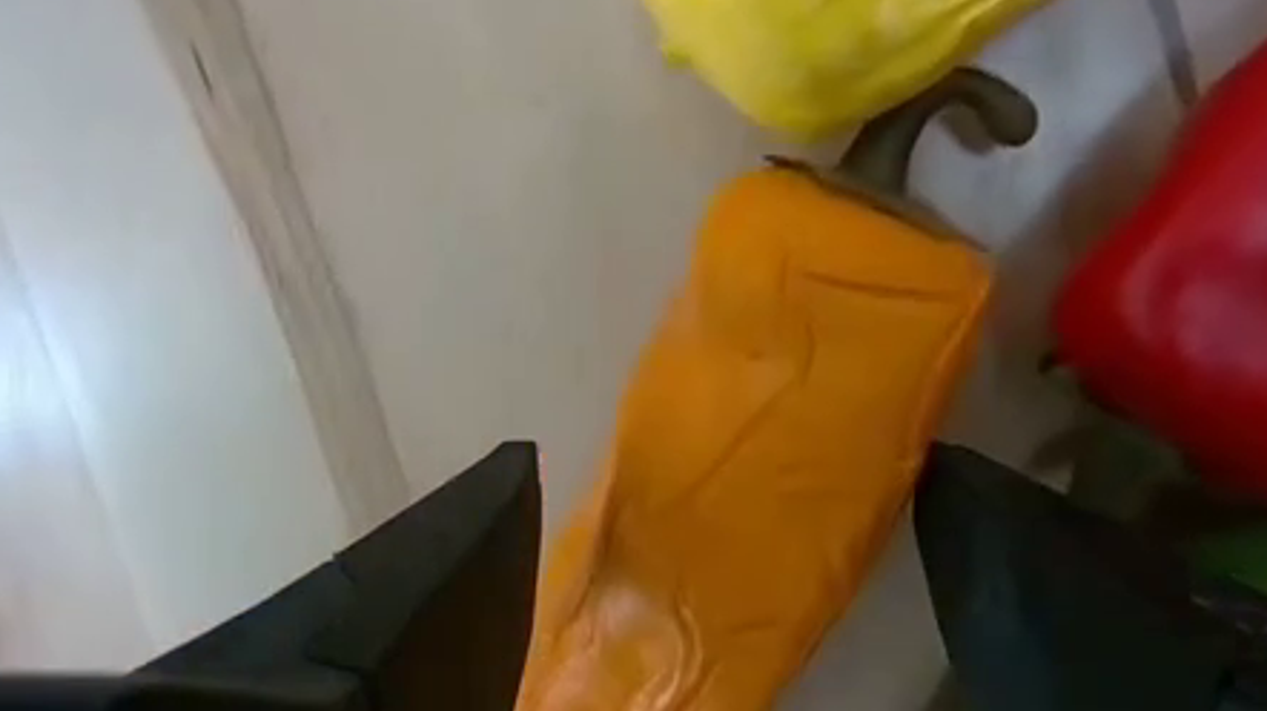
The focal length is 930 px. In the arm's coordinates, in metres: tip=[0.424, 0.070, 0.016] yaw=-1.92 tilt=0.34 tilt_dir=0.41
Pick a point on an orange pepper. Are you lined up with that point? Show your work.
Orange pepper: pixel (755, 483)
Where the gripper would land: (733, 479)
Error right in the image: about 0.003 m
Error up in the image: about 0.001 m
Image right, in the arm's axes = (cos(yaw), sin(yaw)) = (cos(-1.92), sin(-1.92)) = (-0.342, -0.940)
Image up, in the arm's axes = (-sin(yaw), cos(yaw)) = (0.940, -0.342)
Move = error right * image right + error up * image up = 0.003 * (-0.342, -0.940) + 0.001 * (0.940, -0.342) = (0.000, -0.003) m
Goal = tip + move = (0.424, 0.070) + (0.000, -0.003) = (0.424, 0.067) m
Distance to move = sqrt(0.000^2 + (-0.003)^2) = 0.003 m
Lined up (within 0.02 m)? 0.003 < 0.02, so yes
